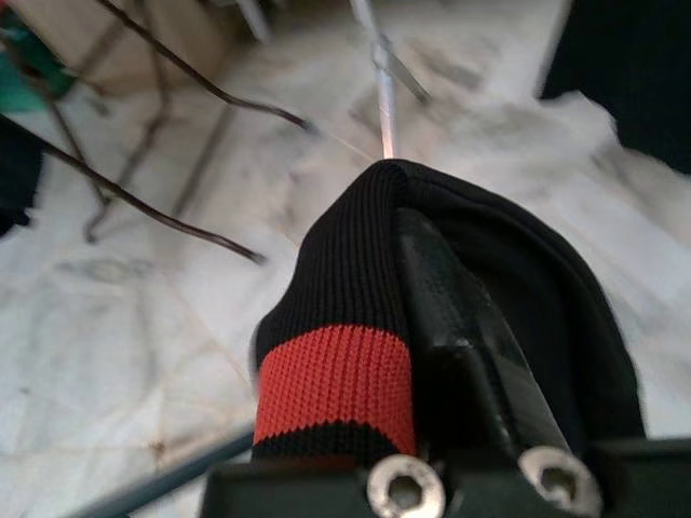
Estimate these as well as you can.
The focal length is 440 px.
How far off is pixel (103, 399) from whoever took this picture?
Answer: 101cm.
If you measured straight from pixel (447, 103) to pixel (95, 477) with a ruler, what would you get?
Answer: 121cm.
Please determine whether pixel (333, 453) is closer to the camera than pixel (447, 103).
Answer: Yes.
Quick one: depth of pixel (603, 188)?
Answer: 89cm.
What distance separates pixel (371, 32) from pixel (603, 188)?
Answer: 56cm.
